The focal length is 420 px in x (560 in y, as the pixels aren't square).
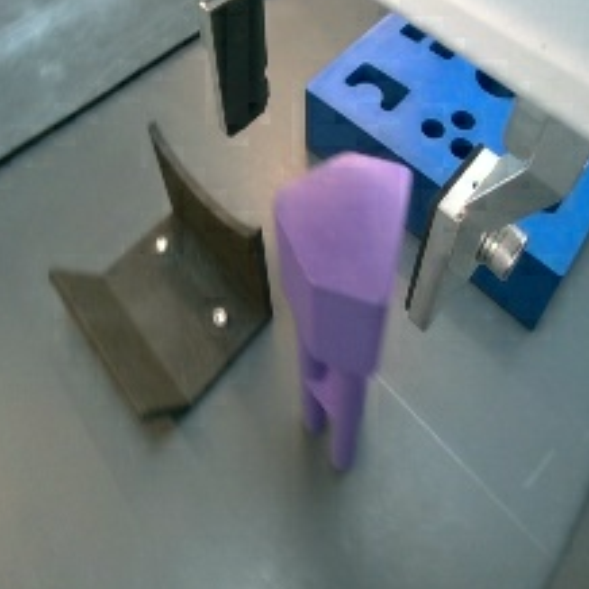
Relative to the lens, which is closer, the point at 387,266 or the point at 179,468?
the point at 387,266

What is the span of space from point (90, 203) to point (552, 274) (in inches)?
14.56

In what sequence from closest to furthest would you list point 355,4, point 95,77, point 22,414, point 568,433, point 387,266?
point 387,266 → point 568,433 → point 22,414 → point 95,77 → point 355,4

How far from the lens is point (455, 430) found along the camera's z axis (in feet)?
0.89

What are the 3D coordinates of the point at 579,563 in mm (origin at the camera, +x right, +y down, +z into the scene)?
(151, 107, 221)

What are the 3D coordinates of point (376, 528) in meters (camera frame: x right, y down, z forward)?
(0.048, 0.103, 0.248)

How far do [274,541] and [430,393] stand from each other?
123 mm

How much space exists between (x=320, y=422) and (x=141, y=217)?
21.0 centimetres

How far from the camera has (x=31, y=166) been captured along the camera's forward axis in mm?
407

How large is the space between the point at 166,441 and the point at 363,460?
0.13 m

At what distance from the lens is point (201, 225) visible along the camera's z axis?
1.051ft

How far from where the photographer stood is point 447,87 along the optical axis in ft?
1.13

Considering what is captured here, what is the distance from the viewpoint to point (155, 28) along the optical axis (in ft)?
1.53

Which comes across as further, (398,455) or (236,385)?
(236,385)

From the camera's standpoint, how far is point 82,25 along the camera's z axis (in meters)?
0.43

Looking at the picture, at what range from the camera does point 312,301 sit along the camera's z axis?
0.492ft

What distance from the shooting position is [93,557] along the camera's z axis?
25.1cm

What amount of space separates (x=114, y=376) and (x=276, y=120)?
0.808ft

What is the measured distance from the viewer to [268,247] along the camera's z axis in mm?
345

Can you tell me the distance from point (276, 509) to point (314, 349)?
11.9cm

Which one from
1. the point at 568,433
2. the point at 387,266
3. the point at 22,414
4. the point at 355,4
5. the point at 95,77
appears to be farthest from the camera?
the point at 355,4

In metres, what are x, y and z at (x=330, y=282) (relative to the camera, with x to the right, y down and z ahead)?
(0.012, -0.003, 0.143)

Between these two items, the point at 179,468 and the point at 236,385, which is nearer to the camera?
the point at 179,468
